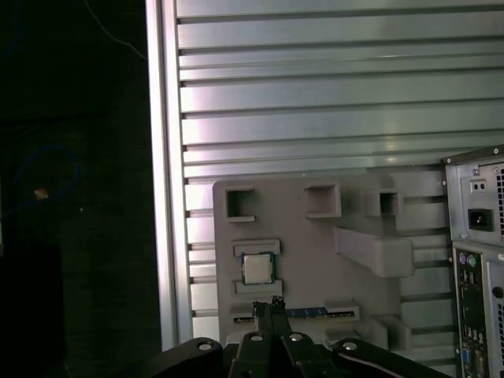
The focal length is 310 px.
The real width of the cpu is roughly 1.4 inches.
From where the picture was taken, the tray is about 14.6 inches away.
